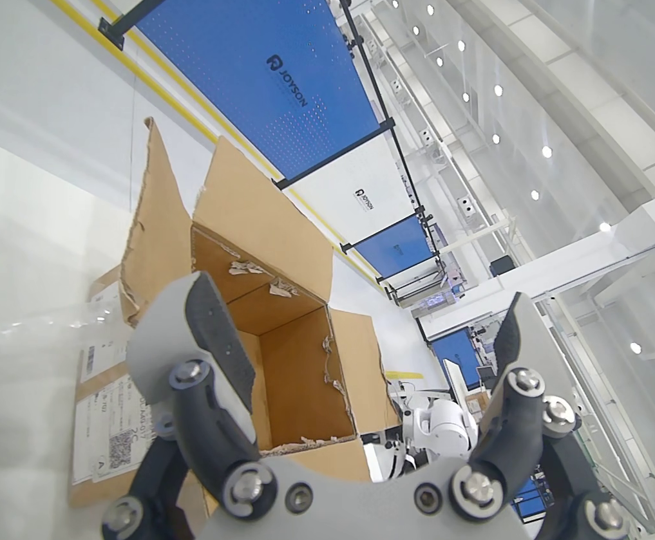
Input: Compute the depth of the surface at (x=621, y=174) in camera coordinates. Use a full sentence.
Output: The surface at (x=621, y=174) is at a depth of 5.41 meters.
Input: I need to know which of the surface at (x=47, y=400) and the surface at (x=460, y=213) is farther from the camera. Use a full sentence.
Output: In terms of distance to the camera, between the surface at (x=47, y=400) and the surface at (x=460, y=213) the larger belongs to the surface at (x=460, y=213).
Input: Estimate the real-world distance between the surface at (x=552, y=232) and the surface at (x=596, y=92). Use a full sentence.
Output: The vector from the surface at (x=552, y=232) to the surface at (x=596, y=92) has a length of 3.06 meters.
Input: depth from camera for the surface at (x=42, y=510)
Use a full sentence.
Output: The distance between the lens and the surface at (x=42, y=510) is 0.26 meters.
